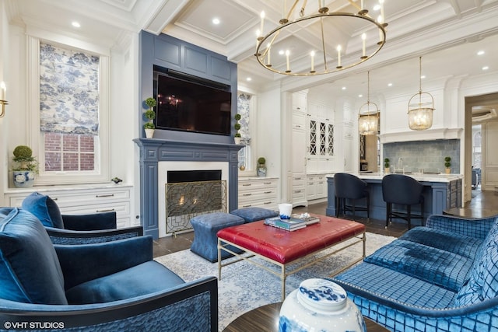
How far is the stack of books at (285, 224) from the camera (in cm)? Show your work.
Edges: (264, 222), (306, 225)
Actual size ≈ 40.7 cm
Size in pixels = √((306 - 264)² + (225 - 222)²) = 42 px
Focal length ≈ 240 px
Depth = focal length × actual size / size in pixels = 240 × 40.7 / 42 = 232.6 cm
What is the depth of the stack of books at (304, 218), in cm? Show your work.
Edges: (294, 213), (318, 222)
Actual size ≈ 26.1 cm
Size in pixels = √((318 - 294)² + (222 - 213)²) = 26 px
Depth = focal length × actual size / size in pixels = 240 × 26.1 / 26 = 240.9 cm
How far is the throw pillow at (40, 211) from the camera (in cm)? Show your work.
Edges: (25, 197), (64, 227)
Actual size ≈ 31.9 cm
Size in pixels = √((64 - 25)² + (227 - 197)²) = 49 px
Depth = focal length × actual size / size in pixels = 240 × 31.9 / 49 = 156.2 cm
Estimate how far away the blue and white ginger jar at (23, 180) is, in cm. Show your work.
Edges: (12, 179), (34, 179)
Actual size ≈ 26.3 cm
Size in pixels = 34 - 12 = 22 px
Depth = focal length × actual size / size in pixels = 240 × 26.3 / 22 = 286.9 cm
